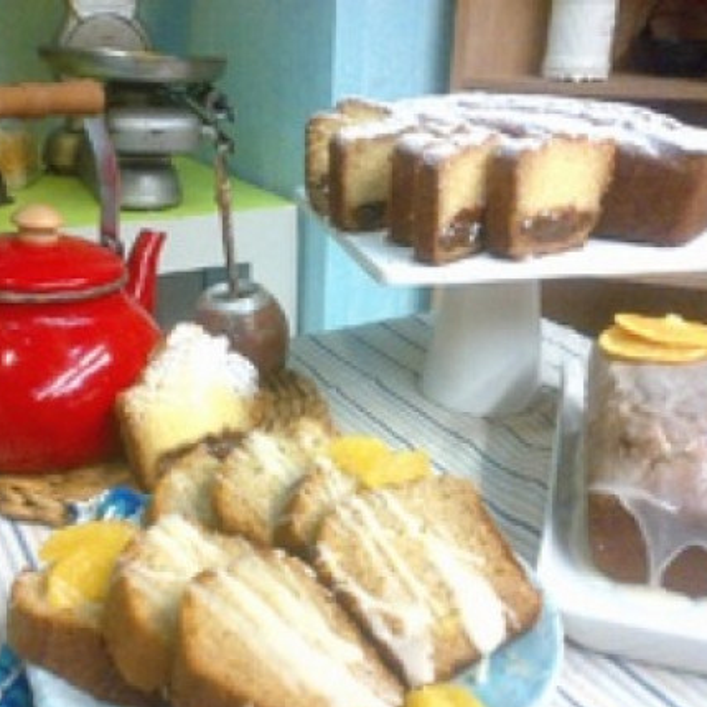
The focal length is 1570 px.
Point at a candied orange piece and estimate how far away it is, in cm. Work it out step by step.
Pixel: (376, 460)
Edge pixels: (330, 450), (427, 470)
Size in pixels = √((427 - 330)² + (470 - 450)²) = 99 px
Actual size ≈ 5.5 cm
Distance = focal length · actual size / size in pixels = 1570 · 5.5 / 99 = 87.2 cm
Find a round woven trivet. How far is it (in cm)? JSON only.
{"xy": [106, 475], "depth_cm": 97.4}
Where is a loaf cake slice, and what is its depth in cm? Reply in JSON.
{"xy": [280, 671], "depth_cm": 71.5}
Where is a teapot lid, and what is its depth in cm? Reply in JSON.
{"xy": [37, 259], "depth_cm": 94.7}
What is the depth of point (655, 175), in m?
1.063
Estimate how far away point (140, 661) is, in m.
0.732
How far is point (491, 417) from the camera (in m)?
1.119
